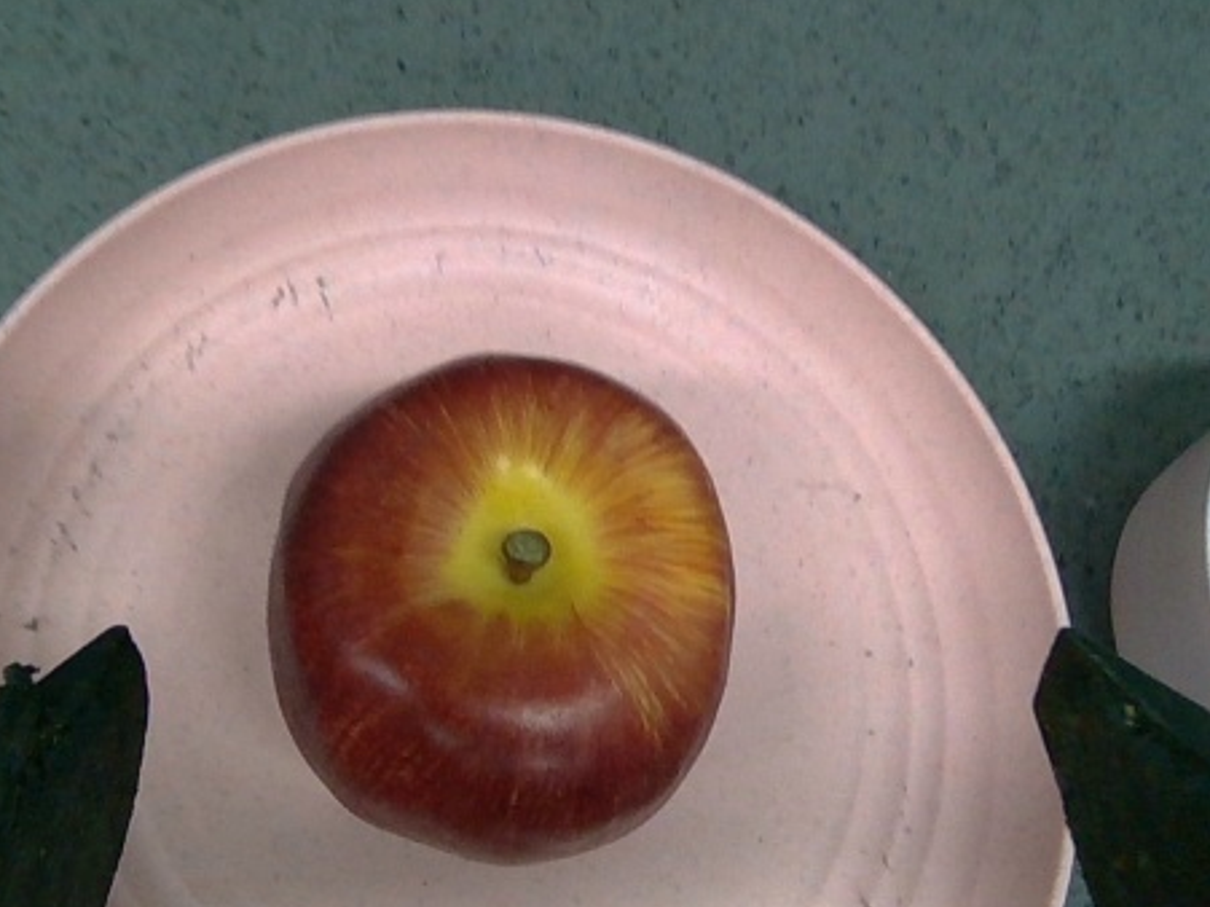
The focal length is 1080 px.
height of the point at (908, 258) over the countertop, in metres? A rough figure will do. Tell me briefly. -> Its height is 0.00 metres.
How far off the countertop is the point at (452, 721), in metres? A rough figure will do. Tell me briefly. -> It's 0.07 metres up.
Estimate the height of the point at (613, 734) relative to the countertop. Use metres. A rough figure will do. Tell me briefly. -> It's 0.07 metres up.
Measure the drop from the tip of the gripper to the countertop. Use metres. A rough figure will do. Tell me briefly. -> The tips are 0.12 metres up.
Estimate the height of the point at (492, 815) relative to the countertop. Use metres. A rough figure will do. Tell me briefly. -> It's 0.07 metres up.
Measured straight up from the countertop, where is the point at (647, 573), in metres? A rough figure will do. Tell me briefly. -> Its height is 0.08 metres.
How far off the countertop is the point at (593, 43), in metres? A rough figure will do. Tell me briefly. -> It's 0.00 metres up.
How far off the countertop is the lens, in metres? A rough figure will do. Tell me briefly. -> It's 0.22 metres up.
